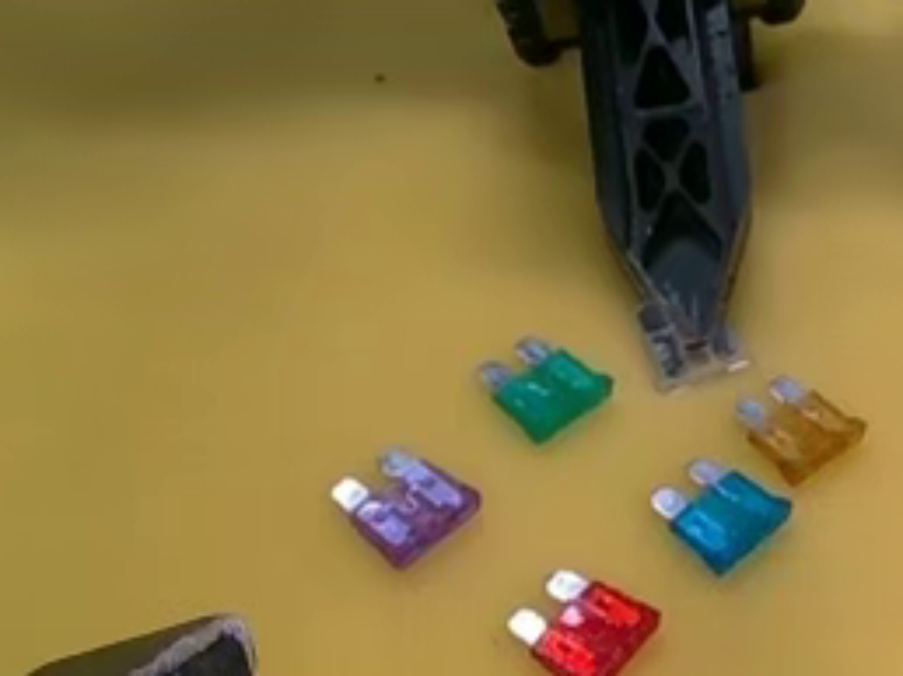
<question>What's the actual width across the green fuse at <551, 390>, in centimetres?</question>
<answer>1.7</answer>
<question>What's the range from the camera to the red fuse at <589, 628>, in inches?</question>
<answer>8.2</answer>
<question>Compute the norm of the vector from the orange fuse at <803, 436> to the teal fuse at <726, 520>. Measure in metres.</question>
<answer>0.024</answer>
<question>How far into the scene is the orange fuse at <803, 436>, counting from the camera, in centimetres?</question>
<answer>23.4</answer>
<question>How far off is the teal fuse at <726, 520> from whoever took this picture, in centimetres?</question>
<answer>22.2</answer>
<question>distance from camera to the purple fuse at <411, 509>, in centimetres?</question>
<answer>22.2</answer>
